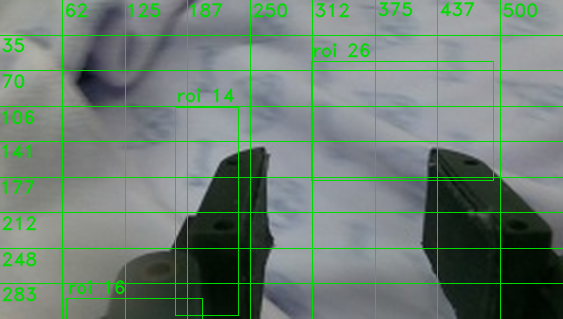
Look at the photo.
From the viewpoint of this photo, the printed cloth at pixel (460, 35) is 23 centimeters away.
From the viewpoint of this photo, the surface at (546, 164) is 17 centimeters away.
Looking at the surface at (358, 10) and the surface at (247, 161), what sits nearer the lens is the surface at (247, 161).
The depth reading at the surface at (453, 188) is 9 centimeters.
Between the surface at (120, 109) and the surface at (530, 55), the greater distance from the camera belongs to the surface at (120, 109).
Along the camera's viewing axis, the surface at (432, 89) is 21 centimeters out.
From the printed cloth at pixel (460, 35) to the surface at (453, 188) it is 16 centimeters.
